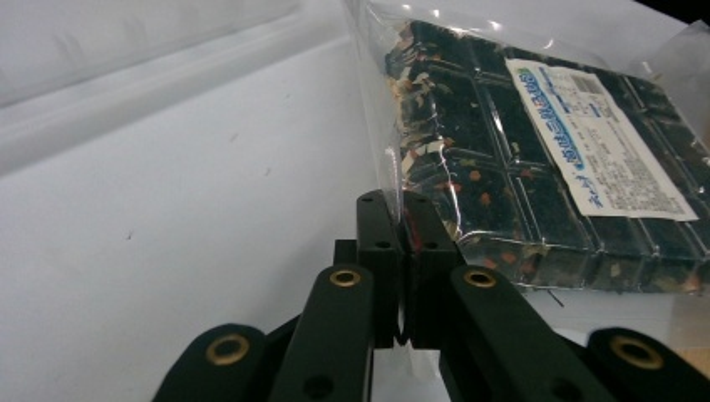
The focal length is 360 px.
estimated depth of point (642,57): 11.0 in
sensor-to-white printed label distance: 6.4 in
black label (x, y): not in the image
